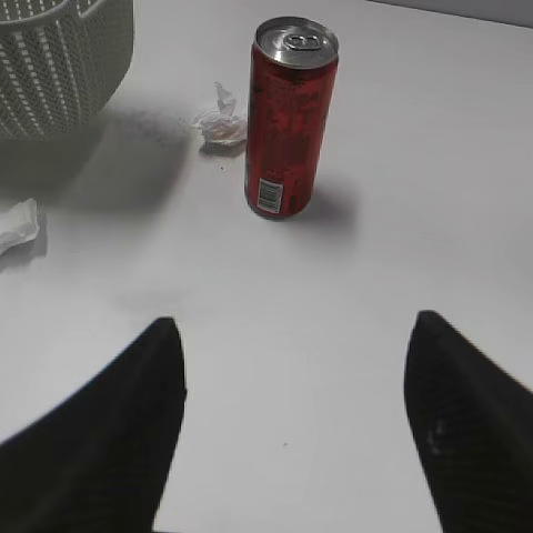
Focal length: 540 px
Taken left-right from the claw, the basket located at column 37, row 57 is located 151mm to the left.
To be level with the cola, the gripper must still advance 262mm.
From the hand camera's perspective, the basket is offset from the gripper centerline by 40mm up.
The axial distance from the jaws to the basket is 250mm.
